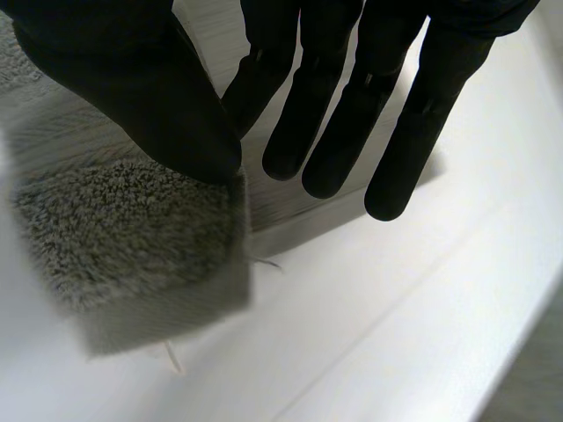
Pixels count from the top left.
Measured from the camera, the point at (524,179) is 42.5 cm away.
Looking at the point at (191,398) and the point at (49,365), what sits nearer the lens is the point at (49,365).
From where the picture was taken, the point at (518,61) is about 46.1 cm away.
Weighing the point at (119,381) against the point at (552,203) for camera distance, the nearer is the point at (119,381).
